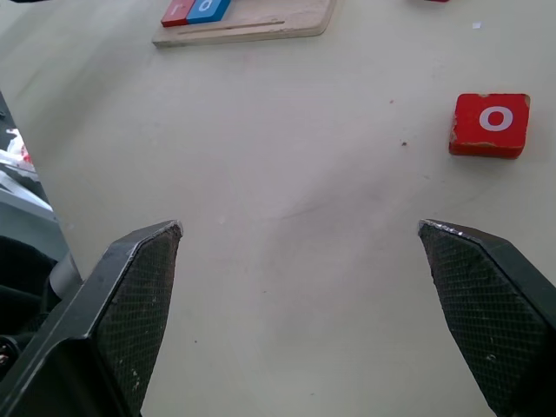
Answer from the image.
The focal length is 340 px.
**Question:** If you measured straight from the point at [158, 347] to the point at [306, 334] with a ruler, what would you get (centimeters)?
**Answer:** 8.7 cm

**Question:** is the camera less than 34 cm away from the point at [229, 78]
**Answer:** yes

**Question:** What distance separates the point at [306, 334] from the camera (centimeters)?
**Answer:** 15.4 cm

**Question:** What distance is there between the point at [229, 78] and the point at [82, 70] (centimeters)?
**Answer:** 19.8 cm

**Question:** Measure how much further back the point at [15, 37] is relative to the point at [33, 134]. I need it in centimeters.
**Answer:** 13.6 cm

